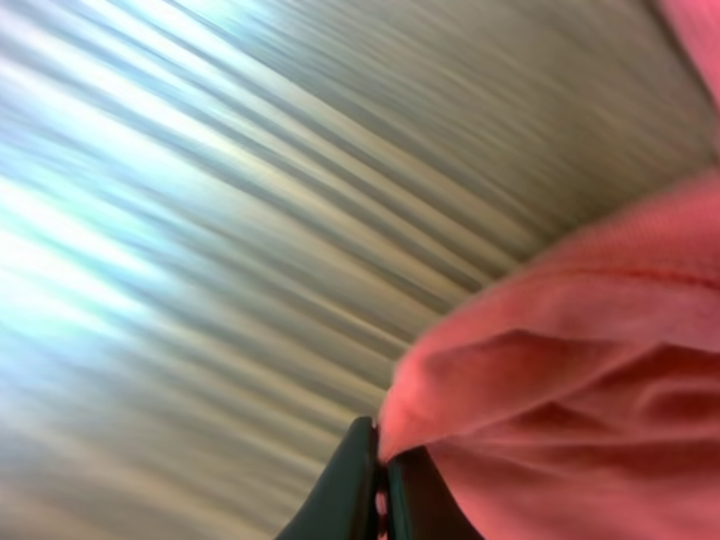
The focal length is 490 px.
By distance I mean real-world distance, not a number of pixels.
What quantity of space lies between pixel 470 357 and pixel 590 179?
0.137 ft

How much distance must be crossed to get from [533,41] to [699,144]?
36 millimetres

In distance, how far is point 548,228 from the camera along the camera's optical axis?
93mm

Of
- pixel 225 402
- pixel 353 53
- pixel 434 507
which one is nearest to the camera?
pixel 434 507

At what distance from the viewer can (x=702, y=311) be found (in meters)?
0.097

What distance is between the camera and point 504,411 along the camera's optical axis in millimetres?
103

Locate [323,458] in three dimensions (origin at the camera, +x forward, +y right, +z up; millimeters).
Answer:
(112, -8, -43)

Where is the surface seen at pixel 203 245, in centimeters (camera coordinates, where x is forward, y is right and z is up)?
(10.0, -3.1, 0.5)

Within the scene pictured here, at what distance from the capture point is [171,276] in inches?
4.01

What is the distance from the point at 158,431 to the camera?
113 millimetres

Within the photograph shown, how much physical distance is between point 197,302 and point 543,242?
7.1cm

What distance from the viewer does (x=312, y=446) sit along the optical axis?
0.363 feet

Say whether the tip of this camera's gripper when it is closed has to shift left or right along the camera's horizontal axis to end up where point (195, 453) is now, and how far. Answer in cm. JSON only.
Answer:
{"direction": "left", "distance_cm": 4.2}

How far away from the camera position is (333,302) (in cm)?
10.1

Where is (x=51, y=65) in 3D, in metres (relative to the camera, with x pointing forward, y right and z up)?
(0.092, -0.057, 0.038)

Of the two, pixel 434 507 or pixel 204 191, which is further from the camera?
pixel 204 191

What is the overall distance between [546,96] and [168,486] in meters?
0.118

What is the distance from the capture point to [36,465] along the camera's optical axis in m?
0.118

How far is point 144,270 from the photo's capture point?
0.102 metres

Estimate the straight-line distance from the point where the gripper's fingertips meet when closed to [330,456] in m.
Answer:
0.021

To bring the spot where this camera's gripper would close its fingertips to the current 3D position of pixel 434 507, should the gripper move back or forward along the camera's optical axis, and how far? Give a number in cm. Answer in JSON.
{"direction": "back", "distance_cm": 3.4}

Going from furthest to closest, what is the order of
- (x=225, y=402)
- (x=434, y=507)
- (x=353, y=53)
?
(x=225, y=402), (x=353, y=53), (x=434, y=507)

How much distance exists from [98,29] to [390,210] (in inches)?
2.45

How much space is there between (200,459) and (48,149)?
0.073 meters

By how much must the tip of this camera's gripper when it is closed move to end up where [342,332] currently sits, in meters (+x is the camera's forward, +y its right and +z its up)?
(0.007, -0.008, 0.021)

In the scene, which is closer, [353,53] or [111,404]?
[353,53]
